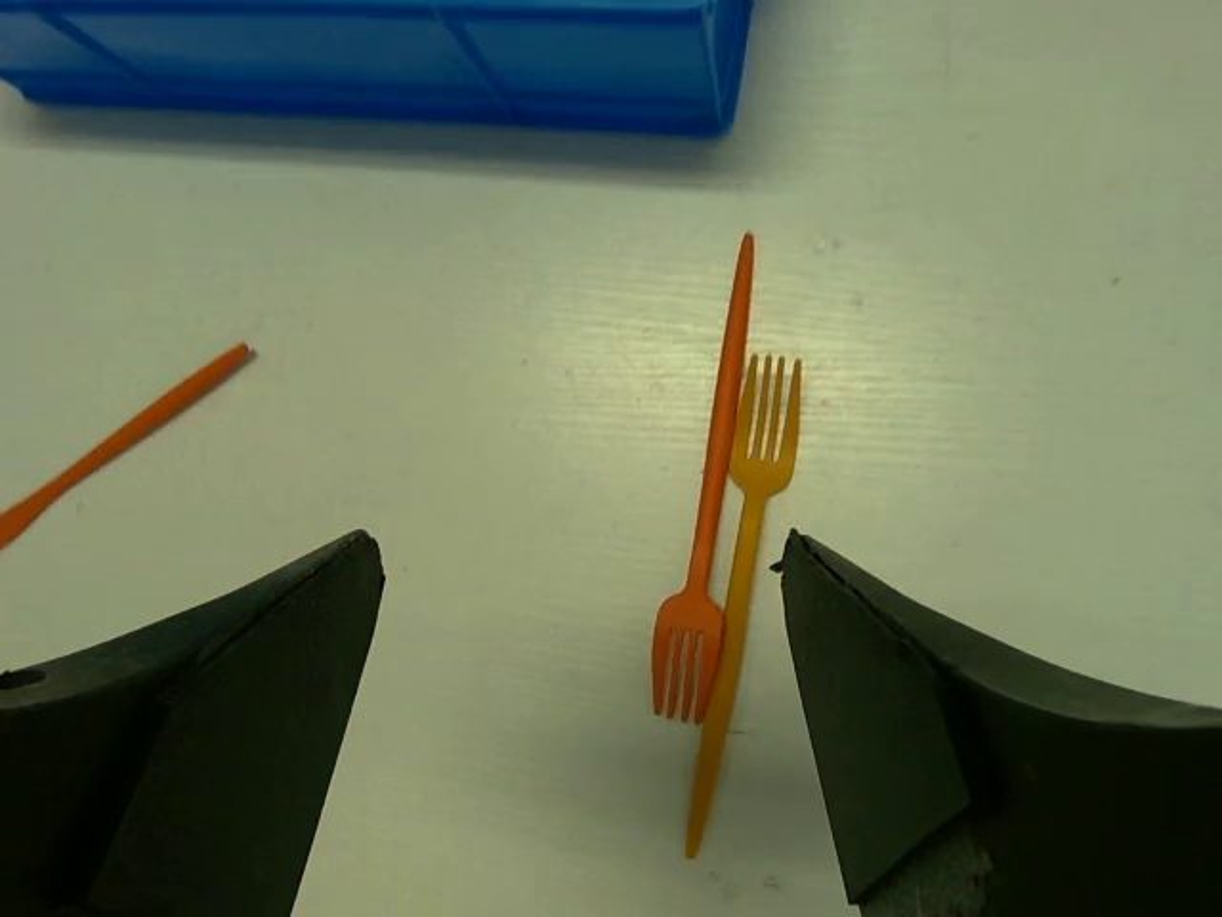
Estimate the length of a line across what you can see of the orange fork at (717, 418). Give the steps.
Real size ≈ 17.4 cm
Endpoints: (676, 712), (744, 235)
Apparent size = √((744 − 676)² + (712 − 235)²) = 482 px
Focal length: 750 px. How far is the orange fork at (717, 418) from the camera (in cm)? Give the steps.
Distance = focal length × real size ÷ apparent size = 750 × 17.4 ÷ 482 = 27.1 cm
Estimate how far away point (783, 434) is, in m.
0.266
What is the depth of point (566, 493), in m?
0.283
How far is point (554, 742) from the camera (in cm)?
27.7
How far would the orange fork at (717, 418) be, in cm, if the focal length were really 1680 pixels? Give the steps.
Distance = focal length × real size ÷ apparent size = 1680 × 17.4 ÷ 482 = 60.6 cm
